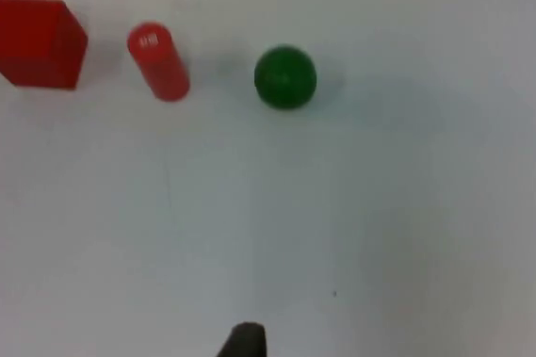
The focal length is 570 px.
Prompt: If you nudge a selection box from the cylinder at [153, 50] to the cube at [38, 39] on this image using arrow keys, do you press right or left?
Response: Left.

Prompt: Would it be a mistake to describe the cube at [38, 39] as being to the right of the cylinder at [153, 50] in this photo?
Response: Yes.

